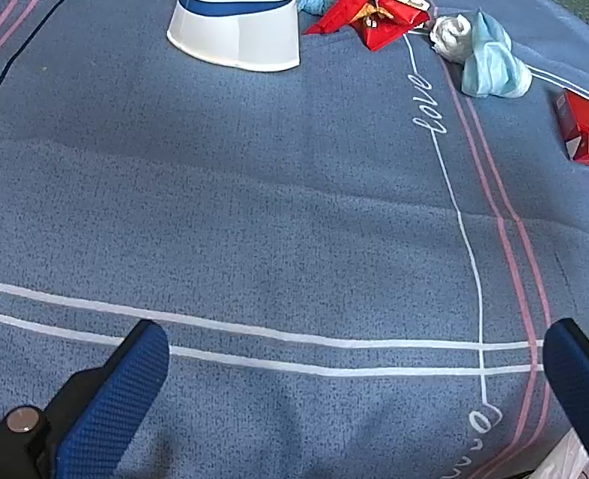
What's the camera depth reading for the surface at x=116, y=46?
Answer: The distance between the camera and the surface at x=116, y=46 comes out to 26.9 cm.
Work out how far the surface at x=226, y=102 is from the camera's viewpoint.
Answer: Relative to the camera, the surface at x=226, y=102 sits at a depth of 26.6 cm.
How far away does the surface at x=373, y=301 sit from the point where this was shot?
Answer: The surface at x=373, y=301 is at a depth of 21.8 cm.
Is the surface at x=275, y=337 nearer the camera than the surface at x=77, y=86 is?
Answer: Yes.
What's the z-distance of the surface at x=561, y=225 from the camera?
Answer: The depth at the surface at x=561, y=225 is 28.3 cm.
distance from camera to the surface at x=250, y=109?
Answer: Looking through the camera, the surface at x=250, y=109 is about 26.8 cm away.
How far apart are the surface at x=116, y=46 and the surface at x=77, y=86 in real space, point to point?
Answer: The Euclidean distance from the surface at x=116, y=46 to the surface at x=77, y=86 measures 4.6 cm.
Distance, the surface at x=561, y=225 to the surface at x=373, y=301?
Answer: The distance of the surface at x=561, y=225 from the surface at x=373, y=301 is about 16.4 cm.
